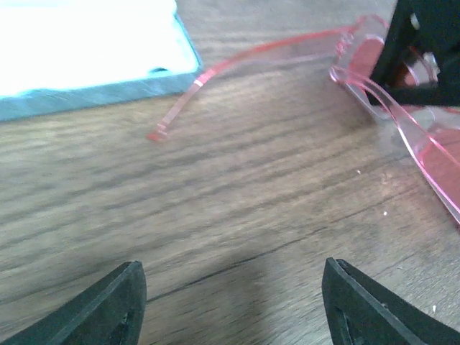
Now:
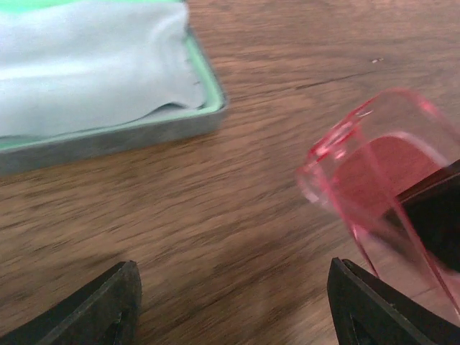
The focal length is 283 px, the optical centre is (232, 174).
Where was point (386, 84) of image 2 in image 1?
hidden
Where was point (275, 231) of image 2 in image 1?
[238, 160]
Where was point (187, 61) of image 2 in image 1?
[175, 39]
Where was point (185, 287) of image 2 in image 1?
[163, 191]
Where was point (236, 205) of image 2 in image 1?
[208, 141]
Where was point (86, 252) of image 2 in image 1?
[93, 164]
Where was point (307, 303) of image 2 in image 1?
[260, 210]
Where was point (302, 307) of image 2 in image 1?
[255, 212]
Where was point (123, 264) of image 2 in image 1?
on the gripper
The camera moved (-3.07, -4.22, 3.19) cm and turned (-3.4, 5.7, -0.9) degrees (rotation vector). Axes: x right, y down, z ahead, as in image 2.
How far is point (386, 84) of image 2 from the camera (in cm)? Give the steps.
In image 1: hidden, so can't triangulate
Depth: about 19.8 cm
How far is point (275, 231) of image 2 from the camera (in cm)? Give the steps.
In image 1: (238, 160)
Lens distortion: small
Without the rotation = (238, 160) rotated by (3.4, -5.7, 0.9) degrees = (210, 143)
Parallax in y = 143 - 231 = -88 px
Pixels from centre = 143 - 174 = -31 px
Depth = (focal length * move down - pixels from centre * move ahead) / parallax = (283 * (-4.22) - (-31) * 3.19) / (-88) = (-1194.26 - (-98.89)) / (-88) = -1095.37 / (-88) = 12.4 cm
